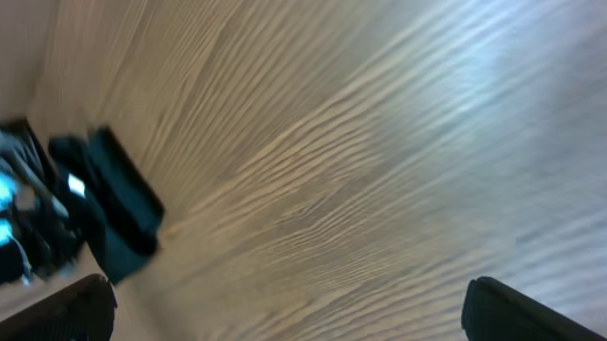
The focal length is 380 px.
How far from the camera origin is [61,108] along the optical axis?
0.638 meters

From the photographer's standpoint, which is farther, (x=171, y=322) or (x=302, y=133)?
(x=171, y=322)

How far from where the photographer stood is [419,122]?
0.286 metres

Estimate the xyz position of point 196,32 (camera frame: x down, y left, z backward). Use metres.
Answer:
(-0.145, 0.112, -0.388)

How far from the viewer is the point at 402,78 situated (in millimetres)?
282

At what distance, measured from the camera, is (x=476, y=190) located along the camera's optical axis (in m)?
0.278

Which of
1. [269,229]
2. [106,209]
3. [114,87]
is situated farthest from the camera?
[106,209]

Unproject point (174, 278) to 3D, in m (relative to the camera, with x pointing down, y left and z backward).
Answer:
(0.169, 0.203, -0.591)

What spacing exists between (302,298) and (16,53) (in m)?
0.584

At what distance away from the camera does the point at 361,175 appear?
331mm

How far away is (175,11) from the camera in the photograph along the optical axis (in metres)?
0.396

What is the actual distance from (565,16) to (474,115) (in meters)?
0.074

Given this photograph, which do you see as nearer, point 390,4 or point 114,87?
point 390,4

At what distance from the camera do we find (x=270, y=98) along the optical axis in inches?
14.20

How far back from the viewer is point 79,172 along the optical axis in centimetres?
62.1

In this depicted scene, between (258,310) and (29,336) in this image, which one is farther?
(258,310)

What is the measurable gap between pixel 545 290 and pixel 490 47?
0.569 ft

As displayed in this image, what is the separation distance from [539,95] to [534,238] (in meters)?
0.099

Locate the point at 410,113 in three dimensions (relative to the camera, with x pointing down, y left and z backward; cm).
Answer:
(-4.3, -8.0, -28.8)

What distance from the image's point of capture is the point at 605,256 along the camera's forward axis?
24.6cm

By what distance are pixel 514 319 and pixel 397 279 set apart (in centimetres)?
27.9

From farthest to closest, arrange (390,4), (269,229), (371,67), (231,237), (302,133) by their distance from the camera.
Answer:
(231,237) → (269,229) → (302,133) → (371,67) → (390,4)

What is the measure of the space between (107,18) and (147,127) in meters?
0.150
